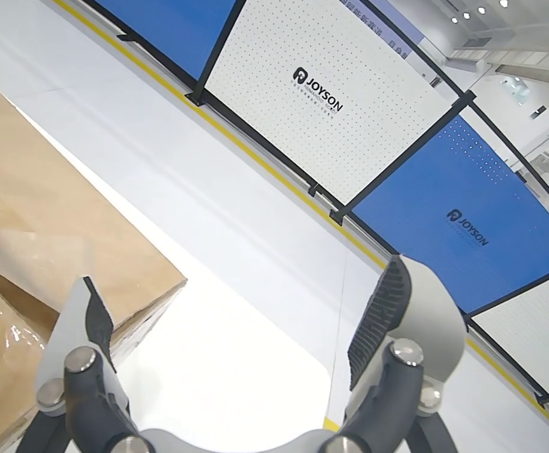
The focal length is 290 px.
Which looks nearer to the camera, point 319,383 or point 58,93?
point 319,383

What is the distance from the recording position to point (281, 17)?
195.3cm

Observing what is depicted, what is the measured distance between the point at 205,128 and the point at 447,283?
2328mm

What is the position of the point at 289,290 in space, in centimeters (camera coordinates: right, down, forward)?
(7.4, 35.0, 151.2)

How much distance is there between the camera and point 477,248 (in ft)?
7.634

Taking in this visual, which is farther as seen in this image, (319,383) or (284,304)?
(284,304)

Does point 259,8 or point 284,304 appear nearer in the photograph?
point 284,304

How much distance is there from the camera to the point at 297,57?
6.706 ft

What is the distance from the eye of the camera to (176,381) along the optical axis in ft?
1.151

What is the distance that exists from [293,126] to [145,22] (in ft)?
4.315

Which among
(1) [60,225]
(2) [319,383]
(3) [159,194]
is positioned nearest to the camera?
(1) [60,225]

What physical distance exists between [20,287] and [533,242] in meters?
2.896

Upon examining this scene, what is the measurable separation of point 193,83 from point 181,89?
0.106 m

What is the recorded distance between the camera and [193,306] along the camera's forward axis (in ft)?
1.419

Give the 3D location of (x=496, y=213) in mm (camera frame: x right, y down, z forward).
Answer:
(1600, -80, 2177)

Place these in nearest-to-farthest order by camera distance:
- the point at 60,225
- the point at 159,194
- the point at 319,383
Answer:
the point at 60,225 → the point at 319,383 → the point at 159,194

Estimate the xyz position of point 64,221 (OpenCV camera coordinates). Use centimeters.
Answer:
(-16.7, -0.3, 22.0)

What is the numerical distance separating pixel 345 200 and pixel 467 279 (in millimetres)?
1201

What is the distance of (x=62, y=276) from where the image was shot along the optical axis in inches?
7.30

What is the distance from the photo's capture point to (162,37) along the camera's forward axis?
6.980 ft

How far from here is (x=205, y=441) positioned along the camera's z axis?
326mm

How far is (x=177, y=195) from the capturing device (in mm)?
1461

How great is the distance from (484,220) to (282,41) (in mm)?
1925
